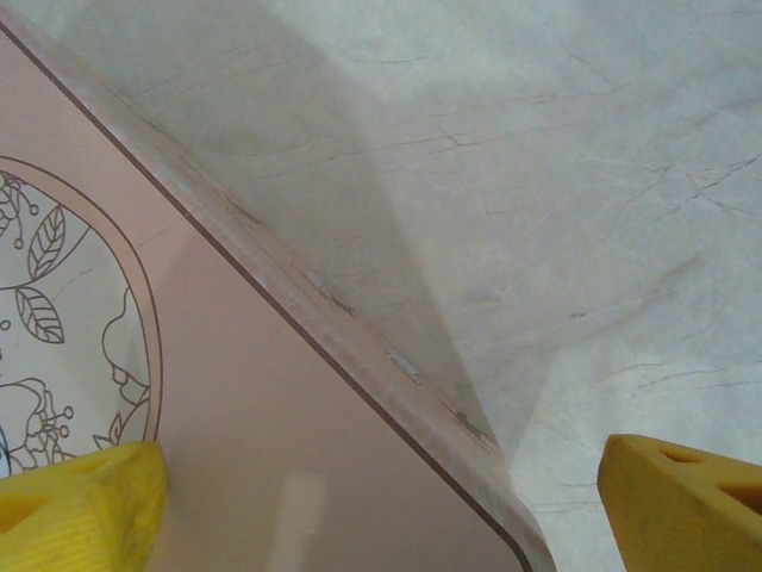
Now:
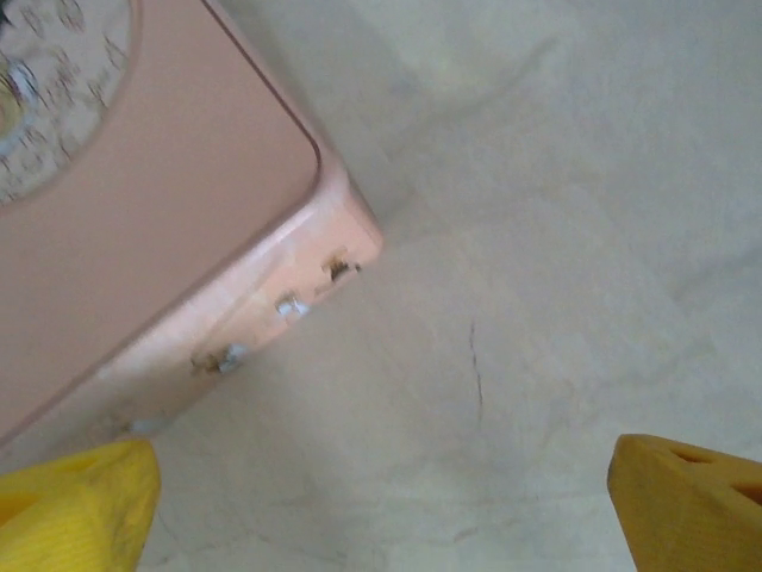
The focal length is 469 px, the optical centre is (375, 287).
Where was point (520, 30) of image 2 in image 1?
[652, 238]
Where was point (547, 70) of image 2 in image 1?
[685, 304]
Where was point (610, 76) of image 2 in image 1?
out of view
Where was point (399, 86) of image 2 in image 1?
[479, 293]
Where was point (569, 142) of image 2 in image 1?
[711, 414]
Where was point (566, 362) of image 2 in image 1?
out of view
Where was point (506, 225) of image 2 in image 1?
hidden
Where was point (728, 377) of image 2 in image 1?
out of view
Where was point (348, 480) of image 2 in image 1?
out of view
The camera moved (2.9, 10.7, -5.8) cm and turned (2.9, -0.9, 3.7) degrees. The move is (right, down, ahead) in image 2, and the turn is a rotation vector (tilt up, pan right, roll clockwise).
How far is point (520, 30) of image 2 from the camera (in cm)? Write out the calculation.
Same point in image 1: (652, 238)
Lens distortion: small
Corrected for the turn = (652, 238) rotated by (-2.9, 0.9, -3.7) degrees = (658, 243)
Parallax in y = 243 − 30 = 213 px
Pixels from centre = 243 − 287 = -44 px
Depth = (focal length × move down − pixels from centre × move ahead) ÷ parallax = (469 × 10.7 − (-44) × (-5.8)) ÷ 213 = (5018.3 − 255.2) ÷ 213 = 4763.1 ÷ 213 = 22.4 cm
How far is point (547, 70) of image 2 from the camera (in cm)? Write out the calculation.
Same point in image 1: (685, 304)
Lens distortion: small
Corrected for the turn = (685, 304) rotated by (-2.9, 0.9, -3.7) degrees = (698, 308)
Parallax in y = 308 − 70 = 238 px
Pixels from centre = 308 − 287 = 21 px
Depth = (focal length × move down − pixels from centre × move ahead) ÷ parallax = (469 × 10.7 − 21 × (-5.8)) ÷ 238 = (5018.3 − (-121.8)) ÷ 238 = 5140.1 ÷ 238 = 21.6 cm
